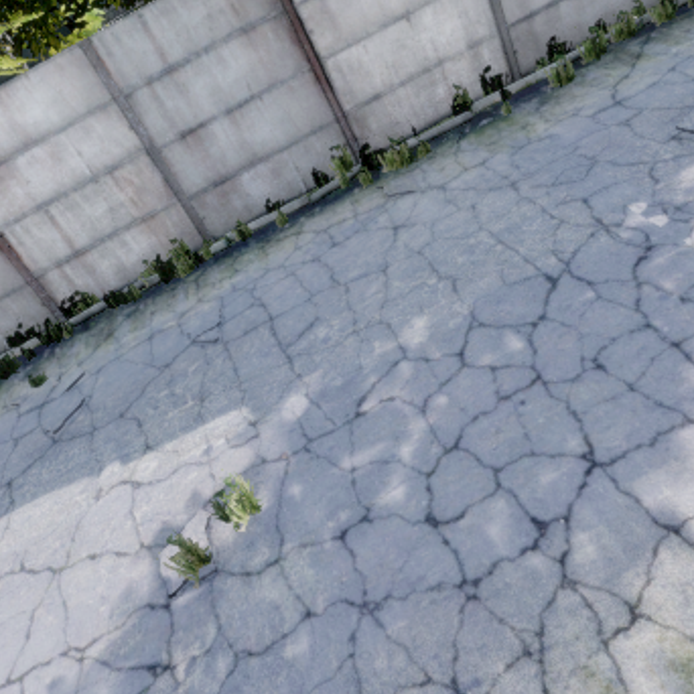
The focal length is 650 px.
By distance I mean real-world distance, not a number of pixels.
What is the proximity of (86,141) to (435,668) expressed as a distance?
850cm

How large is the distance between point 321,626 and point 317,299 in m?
4.10

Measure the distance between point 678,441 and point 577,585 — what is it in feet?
4.25

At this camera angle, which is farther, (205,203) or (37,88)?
(205,203)

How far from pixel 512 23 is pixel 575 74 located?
50.4 inches

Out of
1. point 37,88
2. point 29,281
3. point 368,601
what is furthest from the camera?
point 29,281

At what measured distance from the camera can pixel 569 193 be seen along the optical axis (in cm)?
762

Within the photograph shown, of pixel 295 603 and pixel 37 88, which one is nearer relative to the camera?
pixel 295 603

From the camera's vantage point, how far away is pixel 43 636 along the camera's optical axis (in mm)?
6112

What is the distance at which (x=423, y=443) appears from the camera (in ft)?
19.3

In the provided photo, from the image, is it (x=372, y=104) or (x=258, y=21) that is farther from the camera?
(x=372, y=104)

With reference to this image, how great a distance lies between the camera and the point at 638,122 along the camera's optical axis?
809 centimetres

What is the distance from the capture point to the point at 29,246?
400 inches

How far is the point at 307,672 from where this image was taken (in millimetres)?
4878

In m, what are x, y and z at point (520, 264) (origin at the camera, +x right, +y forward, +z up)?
(1.85, 7.06, 0.93)

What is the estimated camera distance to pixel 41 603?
6.41m

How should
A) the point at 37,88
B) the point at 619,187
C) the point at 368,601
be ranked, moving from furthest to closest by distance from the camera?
the point at 37,88, the point at 619,187, the point at 368,601

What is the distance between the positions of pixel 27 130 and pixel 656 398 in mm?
8986

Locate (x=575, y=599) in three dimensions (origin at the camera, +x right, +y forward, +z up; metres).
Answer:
(1.42, 4.50, -1.54)

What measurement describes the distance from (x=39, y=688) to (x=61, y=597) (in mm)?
807

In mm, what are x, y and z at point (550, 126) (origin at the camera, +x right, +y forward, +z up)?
(2841, 8924, 3125)

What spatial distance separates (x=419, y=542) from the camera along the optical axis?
523cm

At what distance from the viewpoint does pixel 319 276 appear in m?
8.59
